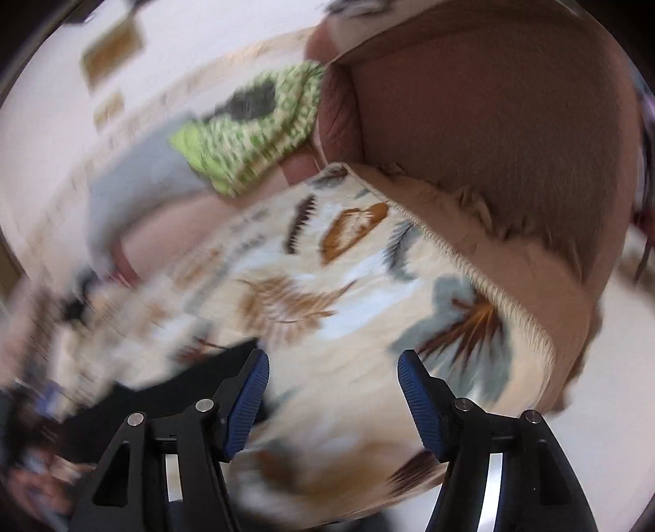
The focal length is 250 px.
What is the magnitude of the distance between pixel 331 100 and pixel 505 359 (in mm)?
754

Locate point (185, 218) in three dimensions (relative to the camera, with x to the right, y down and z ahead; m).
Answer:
(-0.445, -0.217, 0.671)

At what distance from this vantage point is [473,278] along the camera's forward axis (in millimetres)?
244

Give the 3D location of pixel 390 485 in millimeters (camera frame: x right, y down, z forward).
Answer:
(51, 163, 157)

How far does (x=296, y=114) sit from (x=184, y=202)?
1.391ft

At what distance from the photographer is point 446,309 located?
23.5 cm

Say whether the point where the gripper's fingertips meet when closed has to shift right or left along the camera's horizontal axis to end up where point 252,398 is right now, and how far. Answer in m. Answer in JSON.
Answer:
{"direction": "left", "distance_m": 0.031}

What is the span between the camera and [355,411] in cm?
20.1

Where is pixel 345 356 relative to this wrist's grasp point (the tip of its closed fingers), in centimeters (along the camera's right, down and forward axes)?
(1.5, 3.0, 11.2)

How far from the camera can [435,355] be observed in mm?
208

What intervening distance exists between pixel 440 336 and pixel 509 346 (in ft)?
0.229

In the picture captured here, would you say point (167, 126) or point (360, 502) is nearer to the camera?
point (360, 502)

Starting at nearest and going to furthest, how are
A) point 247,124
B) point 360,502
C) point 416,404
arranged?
point 416,404, point 360,502, point 247,124

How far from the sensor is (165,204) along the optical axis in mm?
644

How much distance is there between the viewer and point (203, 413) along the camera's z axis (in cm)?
6.6

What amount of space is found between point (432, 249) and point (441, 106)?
0.269m

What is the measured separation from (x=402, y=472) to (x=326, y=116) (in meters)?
0.805

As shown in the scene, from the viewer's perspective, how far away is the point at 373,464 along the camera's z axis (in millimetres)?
171

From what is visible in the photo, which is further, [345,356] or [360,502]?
[345,356]

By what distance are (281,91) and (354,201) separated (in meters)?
0.412

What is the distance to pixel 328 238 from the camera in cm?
42.1

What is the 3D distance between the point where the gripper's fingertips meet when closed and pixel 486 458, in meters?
0.093

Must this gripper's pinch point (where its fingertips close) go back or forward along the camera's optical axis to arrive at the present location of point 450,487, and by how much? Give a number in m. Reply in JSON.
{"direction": "back", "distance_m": 0.089}

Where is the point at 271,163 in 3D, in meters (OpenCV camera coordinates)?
(-0.163, -0.354, 0.641)

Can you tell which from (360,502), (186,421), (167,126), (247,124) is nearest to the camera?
(186,421)

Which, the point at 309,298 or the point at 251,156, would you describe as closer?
the point at 309,298

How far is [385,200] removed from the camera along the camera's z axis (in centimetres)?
44.5
